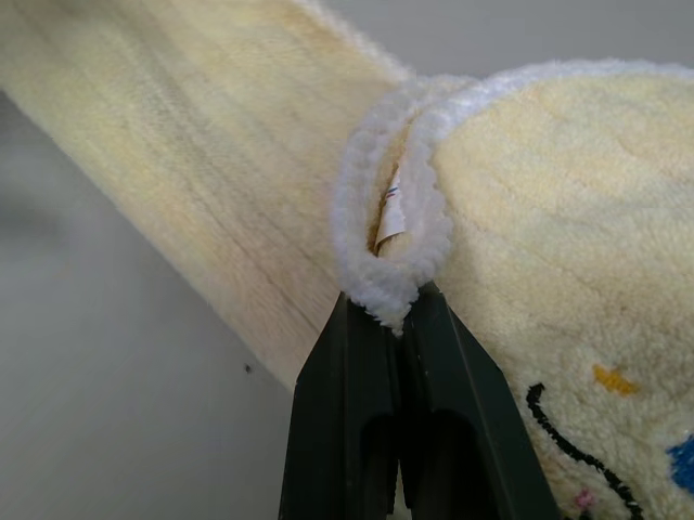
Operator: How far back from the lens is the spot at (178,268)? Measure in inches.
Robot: 4.5in.
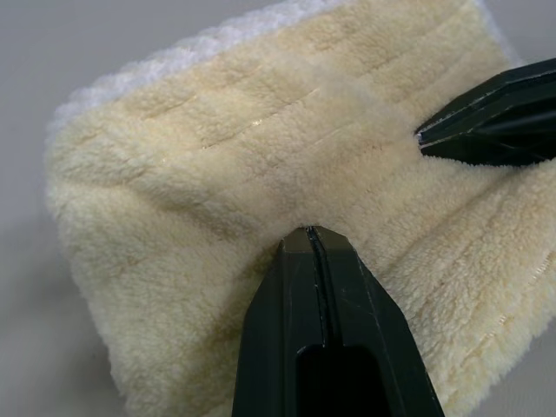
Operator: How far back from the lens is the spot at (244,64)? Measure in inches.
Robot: 3.7in.
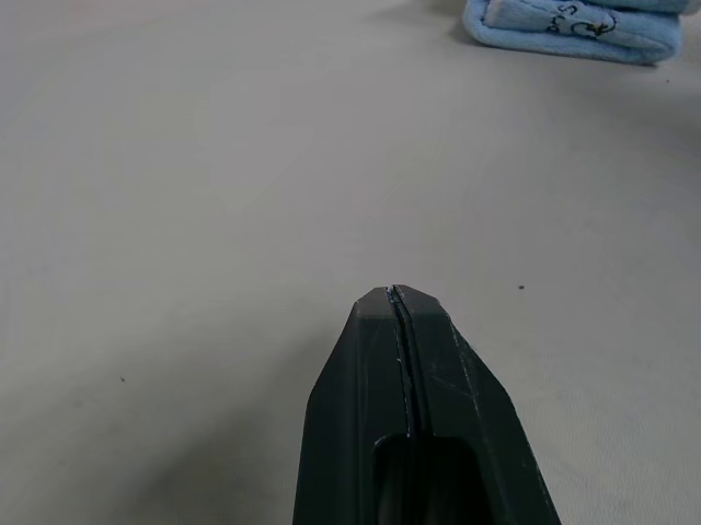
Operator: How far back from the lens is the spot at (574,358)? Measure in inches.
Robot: 5.5in.
